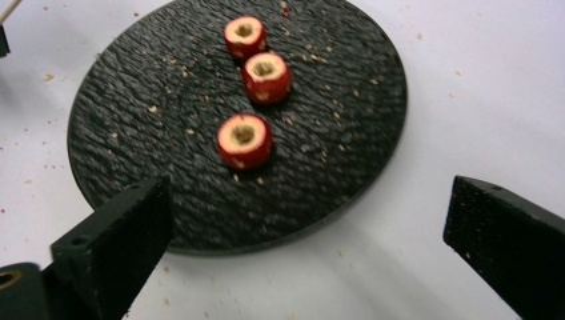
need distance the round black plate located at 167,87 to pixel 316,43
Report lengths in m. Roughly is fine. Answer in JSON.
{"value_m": 0.11}

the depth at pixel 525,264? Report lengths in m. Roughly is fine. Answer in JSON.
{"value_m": 0.07}

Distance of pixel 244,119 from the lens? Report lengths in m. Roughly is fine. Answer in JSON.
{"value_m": 0.16}

